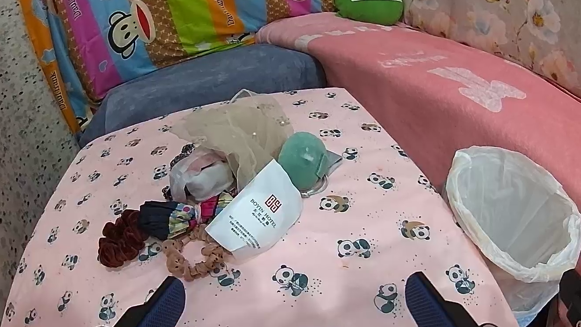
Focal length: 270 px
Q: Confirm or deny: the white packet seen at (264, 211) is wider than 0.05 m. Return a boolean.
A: true
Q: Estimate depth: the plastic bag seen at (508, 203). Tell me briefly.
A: Looks like 0.389 m.
